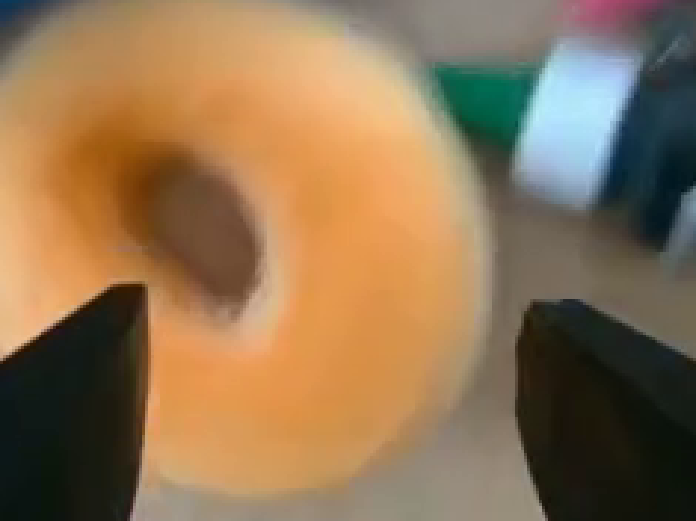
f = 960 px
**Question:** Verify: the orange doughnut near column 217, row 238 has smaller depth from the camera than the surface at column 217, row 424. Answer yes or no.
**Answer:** No

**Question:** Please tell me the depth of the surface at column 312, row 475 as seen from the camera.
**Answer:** 151 mm

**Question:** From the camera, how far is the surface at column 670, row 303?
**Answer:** 181 mm

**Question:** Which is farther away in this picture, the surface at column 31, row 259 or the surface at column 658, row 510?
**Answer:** The surface at column 31, row 259

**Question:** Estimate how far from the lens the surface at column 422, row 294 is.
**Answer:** 149 mm

